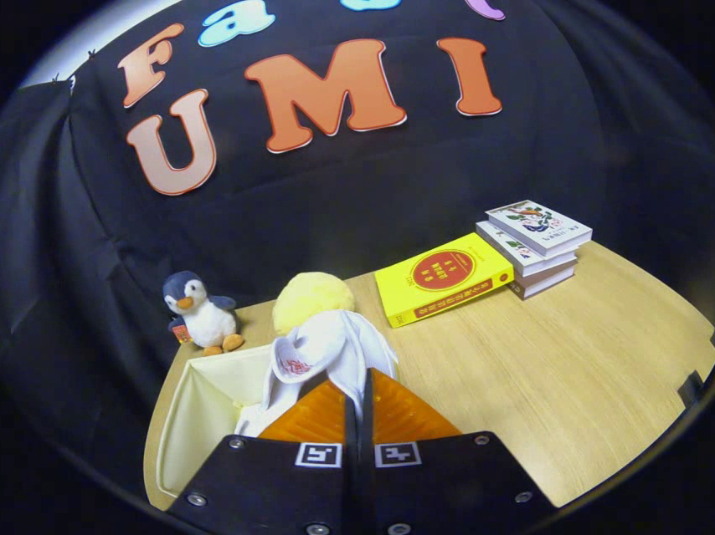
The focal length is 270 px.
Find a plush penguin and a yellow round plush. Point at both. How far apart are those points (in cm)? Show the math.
Plush penguin: at (205, 311), depth ≈ 53.4 cm
Yellow round plush: at (317, 292), depth ≈ 48.7 cm
Gap across the image ≈ 27.5 cm
Depth gap = 53.4 − 48.7 = 4.7 cm
Total distance = √(gap across the image² + depth gap²) = √(27.5² + 4.7²) = 27.9 cm
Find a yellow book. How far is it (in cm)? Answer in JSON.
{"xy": [462, 269], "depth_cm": 51.5}
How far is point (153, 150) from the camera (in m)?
0.58
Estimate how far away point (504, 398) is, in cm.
29.4
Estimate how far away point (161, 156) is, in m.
0.59
